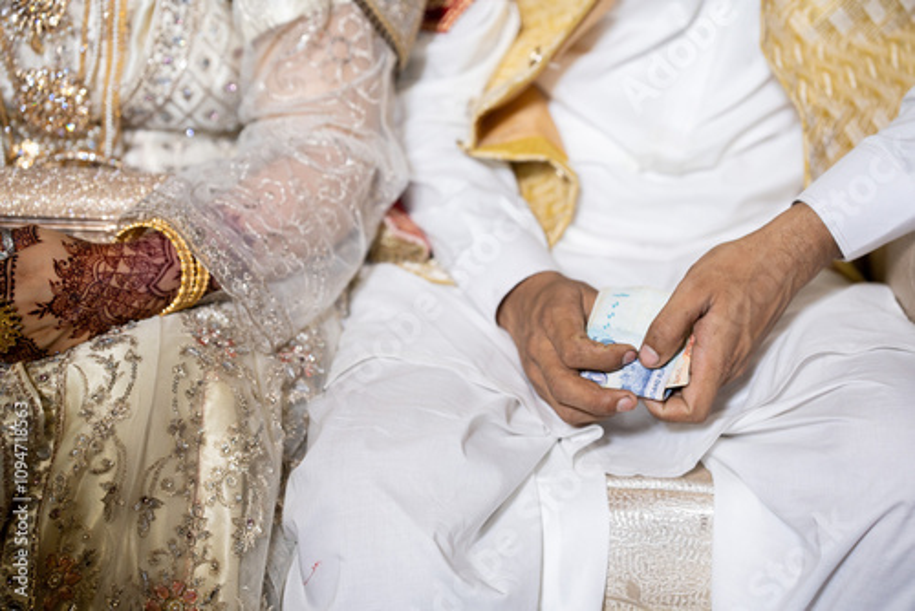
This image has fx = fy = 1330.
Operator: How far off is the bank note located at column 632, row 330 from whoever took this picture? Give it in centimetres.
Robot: 79.6 centimeters
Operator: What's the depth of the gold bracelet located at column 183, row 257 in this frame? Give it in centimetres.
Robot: 80.7 centimeters
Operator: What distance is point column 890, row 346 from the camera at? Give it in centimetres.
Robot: 79.5 centimeters
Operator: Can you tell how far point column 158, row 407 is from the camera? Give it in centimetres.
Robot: 75.5 centimeters
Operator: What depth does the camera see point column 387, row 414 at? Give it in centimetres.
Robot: 79.1 centimeters
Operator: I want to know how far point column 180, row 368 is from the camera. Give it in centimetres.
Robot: 77.1 centimeters
